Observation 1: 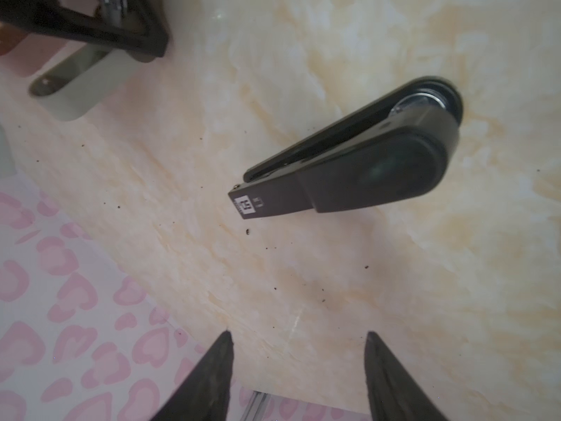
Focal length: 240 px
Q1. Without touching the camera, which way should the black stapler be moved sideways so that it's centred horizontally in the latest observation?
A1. left

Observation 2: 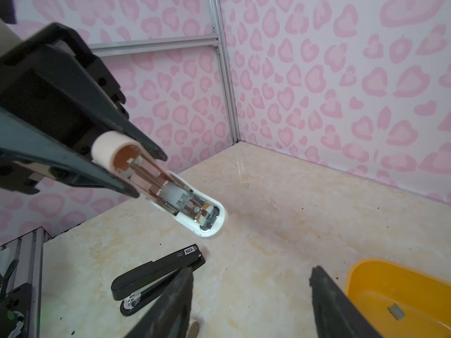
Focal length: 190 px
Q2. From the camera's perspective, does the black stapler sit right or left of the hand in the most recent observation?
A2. left

